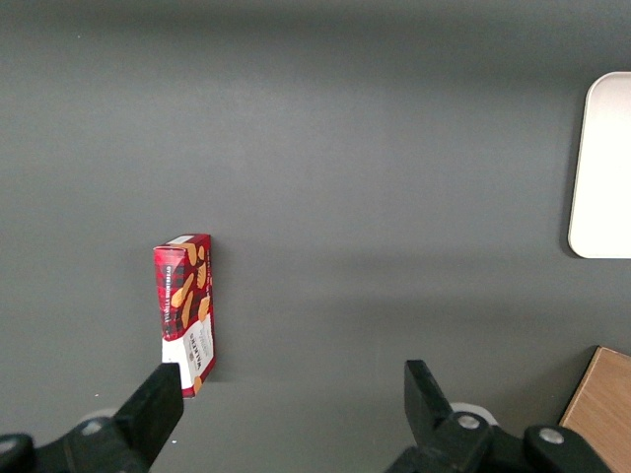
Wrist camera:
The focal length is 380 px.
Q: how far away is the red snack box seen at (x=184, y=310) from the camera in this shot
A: 46.9 cm.
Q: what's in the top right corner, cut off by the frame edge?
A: a white rounded-corner panel or tray
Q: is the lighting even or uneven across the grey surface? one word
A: uneven
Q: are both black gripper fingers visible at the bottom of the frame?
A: Yes, both are in view.
